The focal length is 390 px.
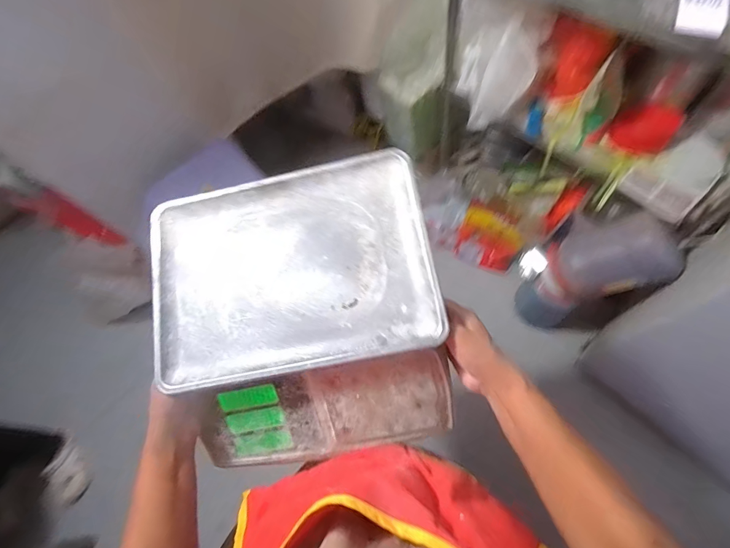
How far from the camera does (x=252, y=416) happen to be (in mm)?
475

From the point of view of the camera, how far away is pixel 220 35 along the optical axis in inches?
43.46

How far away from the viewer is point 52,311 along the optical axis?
1331 millimetres

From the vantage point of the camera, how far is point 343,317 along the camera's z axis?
1.473 ft

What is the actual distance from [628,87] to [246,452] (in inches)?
45.40

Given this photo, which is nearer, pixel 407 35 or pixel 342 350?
pixel 342 350

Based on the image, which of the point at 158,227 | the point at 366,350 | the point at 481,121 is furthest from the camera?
the point at 481,121

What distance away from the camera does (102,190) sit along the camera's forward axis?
1496 mm

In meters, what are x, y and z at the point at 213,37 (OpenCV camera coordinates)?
(-0.431, -0.675, 1.111)

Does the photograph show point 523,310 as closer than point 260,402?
No

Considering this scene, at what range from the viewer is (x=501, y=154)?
1.42 metres

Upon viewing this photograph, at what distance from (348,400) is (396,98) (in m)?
1.01

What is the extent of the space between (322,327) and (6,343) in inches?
56.83

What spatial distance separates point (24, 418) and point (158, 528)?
4.169ft

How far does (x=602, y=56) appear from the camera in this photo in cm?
88.1

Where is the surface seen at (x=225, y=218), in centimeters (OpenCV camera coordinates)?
(-17.9, -7.2, 50.3)

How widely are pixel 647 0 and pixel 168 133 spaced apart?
5.026 feet

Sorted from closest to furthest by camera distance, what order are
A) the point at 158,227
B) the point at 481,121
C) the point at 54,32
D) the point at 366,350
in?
1. the point at 366,350
2. the point at 158,227
3. the point at 481,121
4. the point at 54,32

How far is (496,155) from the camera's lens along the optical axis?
1.42 m

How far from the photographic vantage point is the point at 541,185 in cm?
120.9

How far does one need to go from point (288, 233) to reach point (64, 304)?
4.135 feet

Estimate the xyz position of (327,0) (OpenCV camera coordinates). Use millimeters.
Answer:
(-101, -743, 1059)

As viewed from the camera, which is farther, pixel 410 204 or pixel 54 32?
pixel 54 32
